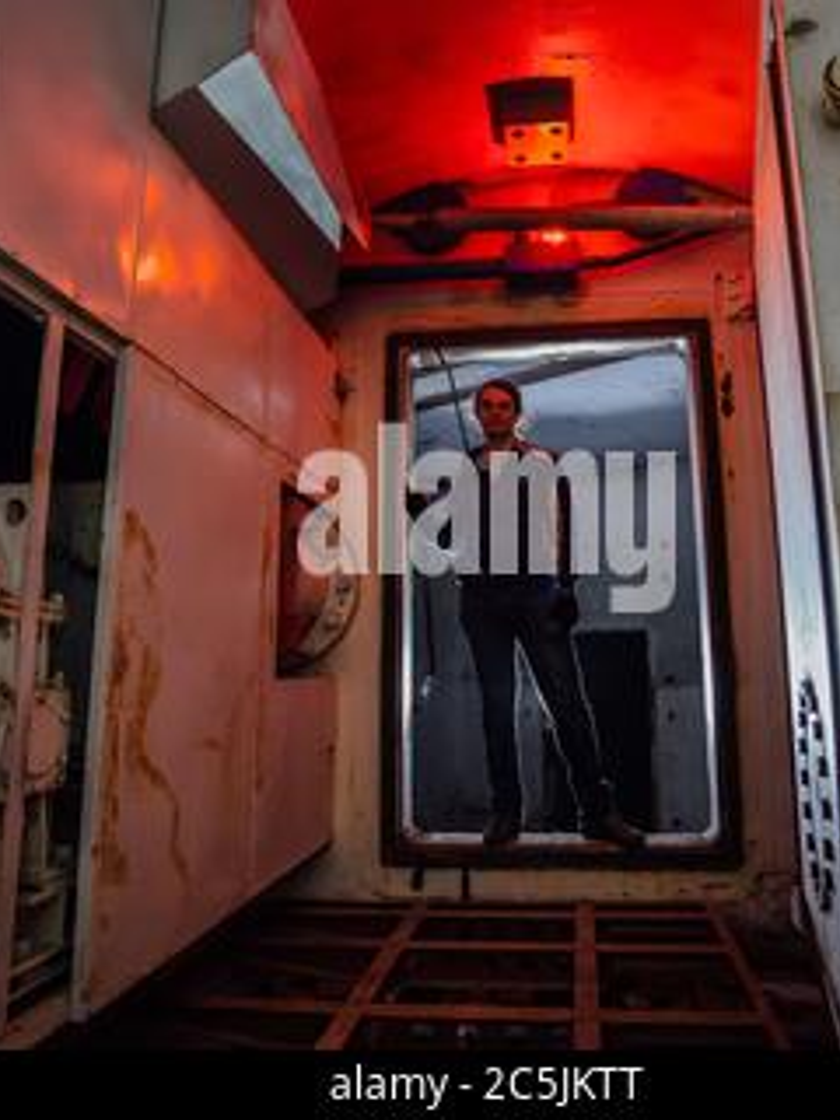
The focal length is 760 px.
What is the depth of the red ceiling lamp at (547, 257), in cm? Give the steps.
Endpoints: (504, 260), (582, 260)
Actual size ≈ 30.3 cm
Size in the image = 582 - 504 = 78 px
Distance from the camera = focal length · actual size / size in the image = 760 · 30.3 / 78 = 295.2 cm
